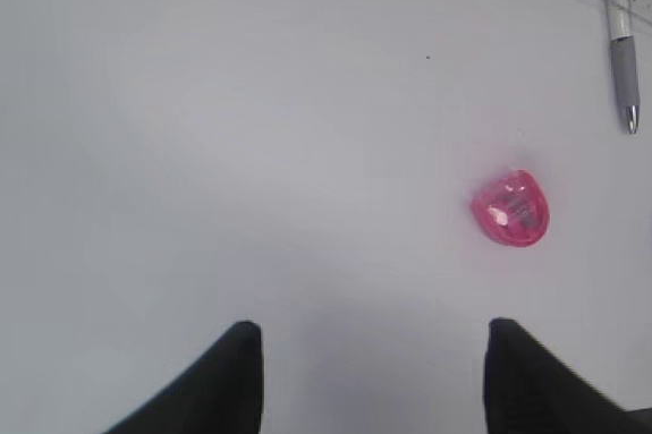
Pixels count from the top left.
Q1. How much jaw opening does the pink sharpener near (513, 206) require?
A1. 3.9 cm

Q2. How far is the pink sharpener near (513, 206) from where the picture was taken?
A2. 31.2 cm

